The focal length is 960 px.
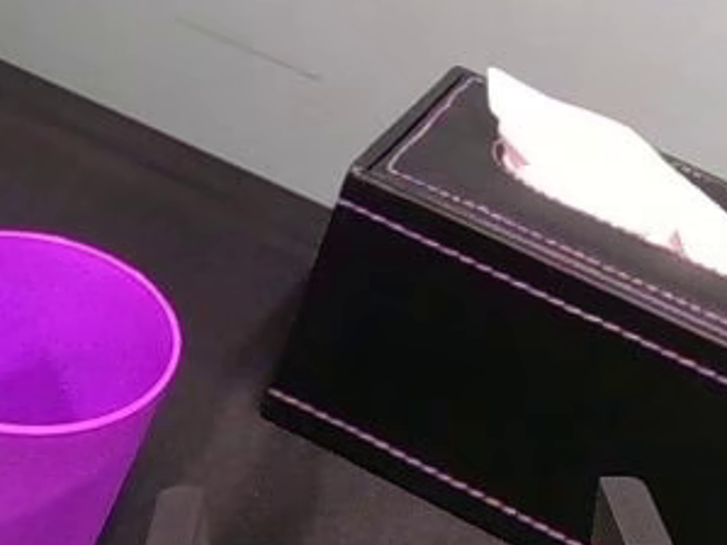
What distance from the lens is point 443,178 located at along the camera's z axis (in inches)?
11.13

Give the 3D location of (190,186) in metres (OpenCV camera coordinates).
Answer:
(-0.076, -0.038, 0.422)

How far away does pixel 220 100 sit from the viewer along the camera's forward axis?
2.407 feet

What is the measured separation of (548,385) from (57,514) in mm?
143

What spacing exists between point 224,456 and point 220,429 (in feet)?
0.039

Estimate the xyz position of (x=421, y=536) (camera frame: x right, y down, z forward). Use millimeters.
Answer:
(18, 80, 297)

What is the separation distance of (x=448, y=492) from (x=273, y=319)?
98mm

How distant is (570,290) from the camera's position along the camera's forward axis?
0.857ft

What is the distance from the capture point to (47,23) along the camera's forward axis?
75.3 centimetres

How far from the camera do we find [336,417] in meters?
0.307

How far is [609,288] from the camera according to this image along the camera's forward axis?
0.847ft

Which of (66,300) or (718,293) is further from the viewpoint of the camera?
(718,293)

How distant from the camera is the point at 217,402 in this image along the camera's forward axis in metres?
0.316

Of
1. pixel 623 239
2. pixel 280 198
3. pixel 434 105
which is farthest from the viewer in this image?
pixel 280 198

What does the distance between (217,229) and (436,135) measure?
12.8 cm

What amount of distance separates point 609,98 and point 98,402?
1.603 feet

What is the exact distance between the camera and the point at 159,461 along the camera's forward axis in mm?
287

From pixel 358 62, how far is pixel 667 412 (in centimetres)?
46.5

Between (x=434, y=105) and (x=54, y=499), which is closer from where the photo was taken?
(x=54, y=499)

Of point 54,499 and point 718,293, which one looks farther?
point 718,293

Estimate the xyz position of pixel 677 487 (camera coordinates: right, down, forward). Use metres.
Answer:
(0.089, 0.061, 0.277)

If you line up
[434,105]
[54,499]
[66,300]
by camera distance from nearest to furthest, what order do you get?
[54,499] → [66,300] → [434,105]

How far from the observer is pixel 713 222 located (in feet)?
0.976
